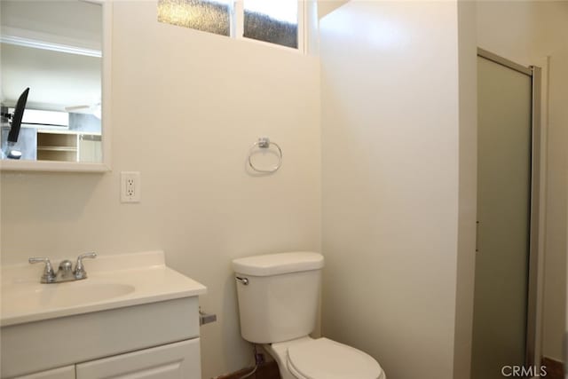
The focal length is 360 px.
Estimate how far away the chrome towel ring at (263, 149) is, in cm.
187.5
